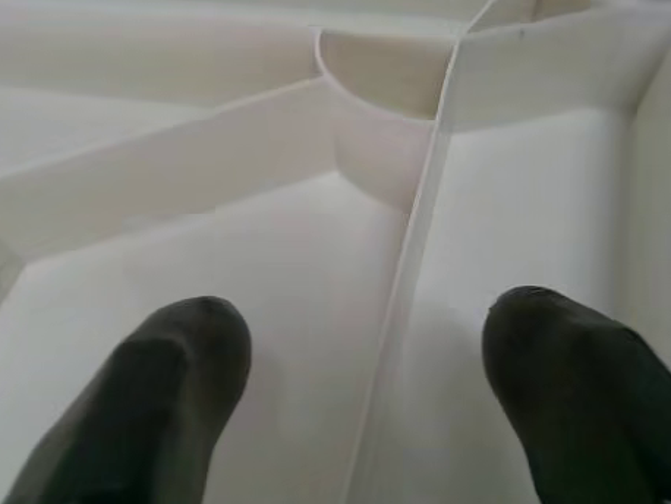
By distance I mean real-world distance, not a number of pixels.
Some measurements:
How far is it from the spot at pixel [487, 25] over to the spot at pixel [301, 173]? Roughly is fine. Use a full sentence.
The Euclidean distance from the spot at pixel [487, 25] to the spot at pixel [301, 173] measures 6 cm.
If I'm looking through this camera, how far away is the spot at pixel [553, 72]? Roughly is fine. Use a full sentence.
The photo places the spot at pixel [553, 72] at a depth of 15 cm.
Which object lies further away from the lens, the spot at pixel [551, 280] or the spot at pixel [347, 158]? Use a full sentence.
Of the pair the spot at pixel [551, 280] and the spot at pixel [347, 158], the one farther out is the spot at pixel [347, 158].
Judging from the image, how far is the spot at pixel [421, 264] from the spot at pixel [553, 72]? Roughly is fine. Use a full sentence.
The Euclidean distance from the spot at pixel [421, 264] to the spot at pixel [553, 72] measures 6 cm.
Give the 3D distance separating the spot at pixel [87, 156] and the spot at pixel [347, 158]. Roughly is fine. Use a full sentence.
The Euclidean distance from the spot at pixel [87, 156] to the spot at pixel [347, 158] measures 7 cm.
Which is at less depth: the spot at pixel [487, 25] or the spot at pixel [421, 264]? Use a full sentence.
Between the spot at pixel [487, 25] and the spot at pixel [421, 264], the one that comes first in depth is the spot at pixel [421, 264].
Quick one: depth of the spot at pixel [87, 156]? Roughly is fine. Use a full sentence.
From the lens, the spot at pixel [87, 156] is about 15 cm away.
